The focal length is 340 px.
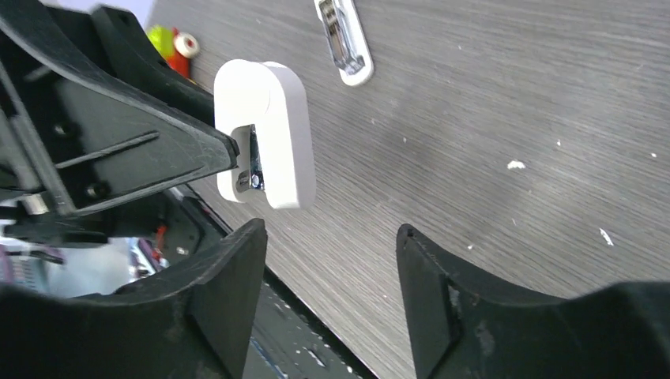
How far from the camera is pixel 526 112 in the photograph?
0.22 metres

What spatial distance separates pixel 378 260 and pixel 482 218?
88 mm

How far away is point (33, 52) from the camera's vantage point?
0.14 m

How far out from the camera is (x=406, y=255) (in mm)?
128

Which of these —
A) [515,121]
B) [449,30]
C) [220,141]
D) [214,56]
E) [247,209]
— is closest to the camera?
[220,141]

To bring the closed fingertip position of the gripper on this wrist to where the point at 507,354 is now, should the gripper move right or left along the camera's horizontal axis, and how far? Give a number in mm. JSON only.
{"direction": "right", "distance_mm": 33}

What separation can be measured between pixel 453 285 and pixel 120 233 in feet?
1.42

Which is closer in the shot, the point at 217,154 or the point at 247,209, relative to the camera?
the point at 217,154

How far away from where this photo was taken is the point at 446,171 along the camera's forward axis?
250mm

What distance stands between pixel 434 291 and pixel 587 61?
200 mm

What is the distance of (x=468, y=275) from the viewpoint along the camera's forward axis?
87mm

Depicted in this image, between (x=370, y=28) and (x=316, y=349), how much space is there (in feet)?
0.94

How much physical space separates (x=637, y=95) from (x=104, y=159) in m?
0.28

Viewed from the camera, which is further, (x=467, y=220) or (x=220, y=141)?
(x=467, y=220)

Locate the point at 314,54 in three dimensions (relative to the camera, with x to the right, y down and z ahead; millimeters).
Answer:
(-22, -133, 332)

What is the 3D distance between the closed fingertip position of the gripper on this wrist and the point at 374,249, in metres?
0.14

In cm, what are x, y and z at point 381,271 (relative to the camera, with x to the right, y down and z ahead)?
(3.5, 6.4, 27.4)

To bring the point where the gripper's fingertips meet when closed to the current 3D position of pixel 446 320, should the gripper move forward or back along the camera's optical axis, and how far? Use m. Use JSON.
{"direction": "back", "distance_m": 0.066}

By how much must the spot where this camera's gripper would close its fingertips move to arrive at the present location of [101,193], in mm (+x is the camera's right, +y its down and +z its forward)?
(-107, -15, 9)

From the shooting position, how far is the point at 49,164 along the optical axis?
0.15 meters

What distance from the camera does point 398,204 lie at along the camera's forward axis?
0.27 meters

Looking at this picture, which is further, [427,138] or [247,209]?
[247,209]

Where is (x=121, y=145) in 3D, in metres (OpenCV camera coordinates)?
(-0.096, -0.020, 0.150)

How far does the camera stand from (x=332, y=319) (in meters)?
0.30

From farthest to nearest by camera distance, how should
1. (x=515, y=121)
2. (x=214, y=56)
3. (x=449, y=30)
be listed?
(x=214, y=56), (x=449, y=30), (x=515, y=121)

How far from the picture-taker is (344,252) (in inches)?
11.64

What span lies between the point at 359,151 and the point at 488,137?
104mm
